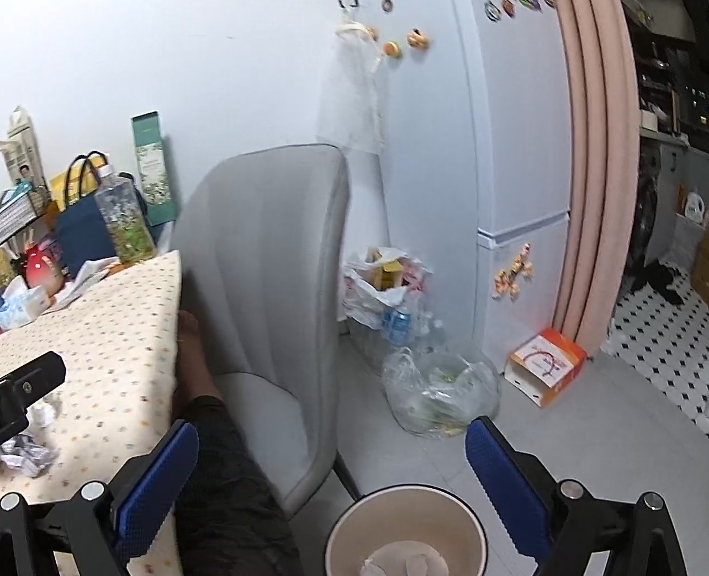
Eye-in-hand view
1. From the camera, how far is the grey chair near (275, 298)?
581 millimetres
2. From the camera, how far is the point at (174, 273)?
551 millimetres
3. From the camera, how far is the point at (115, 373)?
306 millimetres
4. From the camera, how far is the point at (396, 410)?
1011 millimetres
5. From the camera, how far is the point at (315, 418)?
483 millimetres
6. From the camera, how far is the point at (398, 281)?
1221 millimetres
